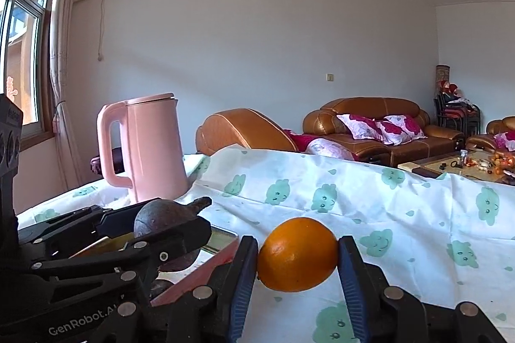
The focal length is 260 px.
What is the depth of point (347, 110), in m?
2.859
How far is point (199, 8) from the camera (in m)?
2.019
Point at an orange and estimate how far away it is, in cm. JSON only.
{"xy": [300, 254], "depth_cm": 10.8}
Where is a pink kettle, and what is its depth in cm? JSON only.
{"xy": [150, 130], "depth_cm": 43.9}
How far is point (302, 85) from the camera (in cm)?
280.4
